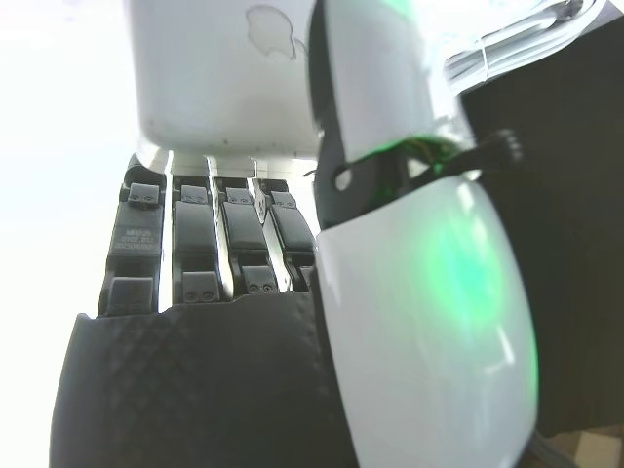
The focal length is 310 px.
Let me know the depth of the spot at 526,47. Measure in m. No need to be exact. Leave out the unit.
0.27
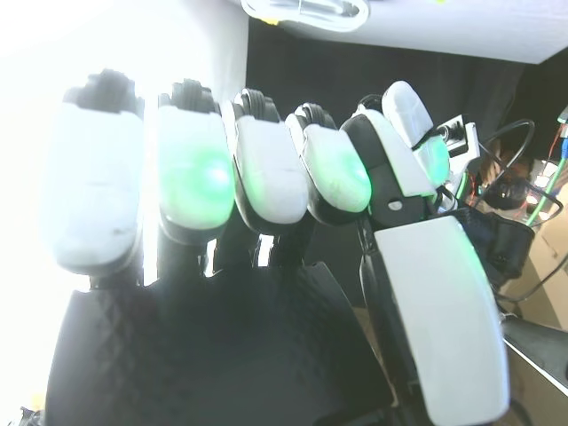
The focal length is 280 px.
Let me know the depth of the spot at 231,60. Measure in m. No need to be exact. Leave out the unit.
0.56
